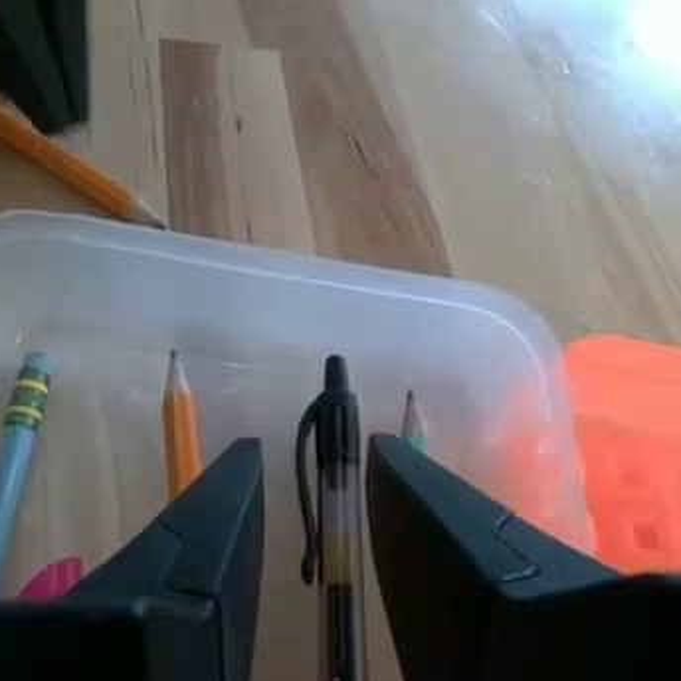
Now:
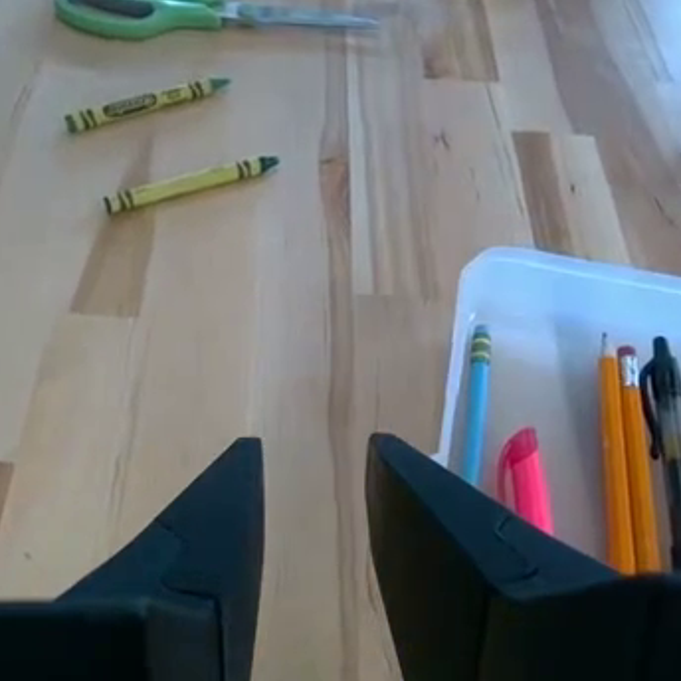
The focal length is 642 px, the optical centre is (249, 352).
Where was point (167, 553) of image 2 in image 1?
on the gripper
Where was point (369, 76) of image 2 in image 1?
out of view
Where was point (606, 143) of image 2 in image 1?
[295, 61]
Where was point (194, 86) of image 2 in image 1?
out of view
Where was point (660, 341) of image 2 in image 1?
[333, 364]
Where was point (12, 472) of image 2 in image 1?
out of view
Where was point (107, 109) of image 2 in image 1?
out of view
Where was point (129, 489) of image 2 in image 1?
out of view
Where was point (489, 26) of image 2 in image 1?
out of view
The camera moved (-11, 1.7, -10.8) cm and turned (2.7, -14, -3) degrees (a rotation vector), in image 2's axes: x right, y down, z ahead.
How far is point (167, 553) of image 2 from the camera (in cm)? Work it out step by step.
In image 1: it moves with the camera, so can't triangulate
Estimated depth: about 6.5 cm
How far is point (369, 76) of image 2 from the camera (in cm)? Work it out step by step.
In image 1: out of view, so can't triangulate
Estimated depth: about 36.1 cm
